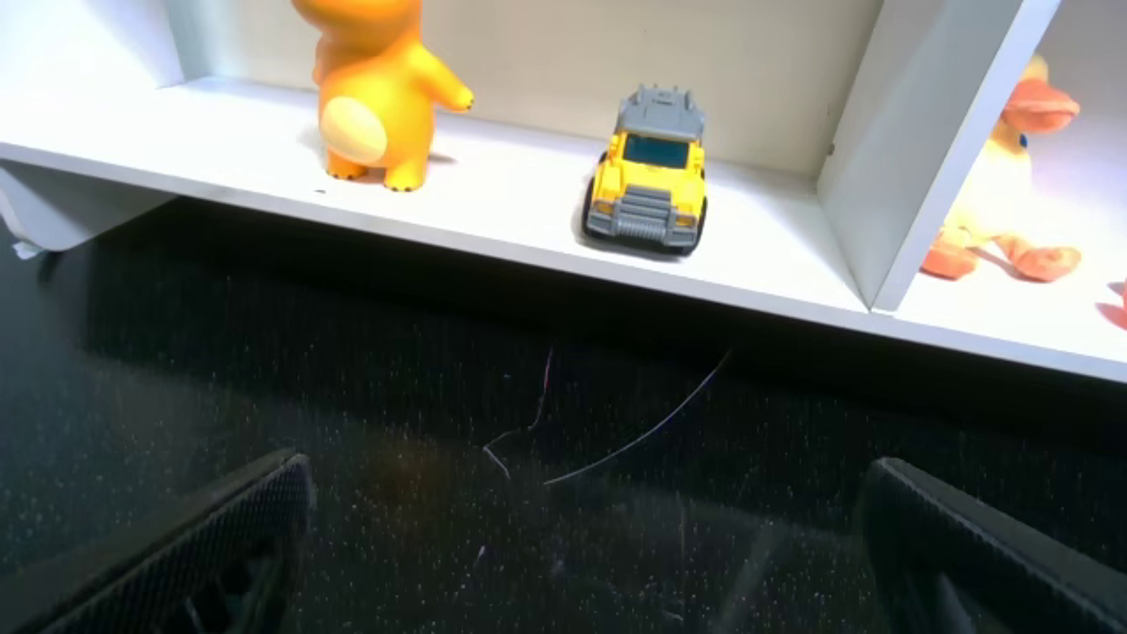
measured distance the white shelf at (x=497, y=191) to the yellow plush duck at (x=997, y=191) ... 28.4 centimetres
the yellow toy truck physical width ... 5.2 centimetres
